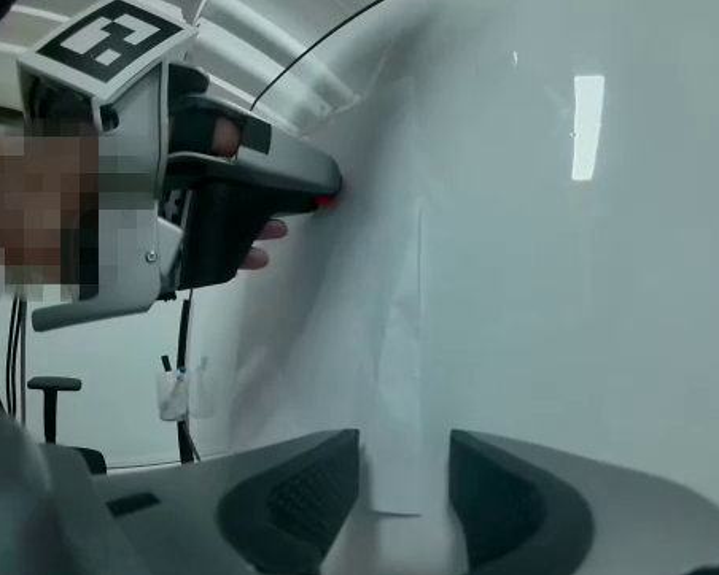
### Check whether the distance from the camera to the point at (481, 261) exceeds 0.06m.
yes

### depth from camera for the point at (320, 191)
Roughly 0.157m.

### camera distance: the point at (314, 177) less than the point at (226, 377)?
yes

